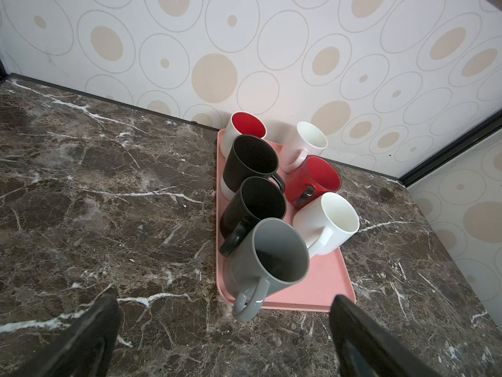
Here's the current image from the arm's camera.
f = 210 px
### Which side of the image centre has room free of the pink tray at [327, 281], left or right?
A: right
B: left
B

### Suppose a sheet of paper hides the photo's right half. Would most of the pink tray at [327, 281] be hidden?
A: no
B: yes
B

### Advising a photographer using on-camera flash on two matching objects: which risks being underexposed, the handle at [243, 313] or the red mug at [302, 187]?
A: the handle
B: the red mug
B

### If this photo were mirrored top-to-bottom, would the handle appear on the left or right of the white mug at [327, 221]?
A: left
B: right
A

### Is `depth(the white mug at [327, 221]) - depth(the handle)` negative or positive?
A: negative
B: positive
B

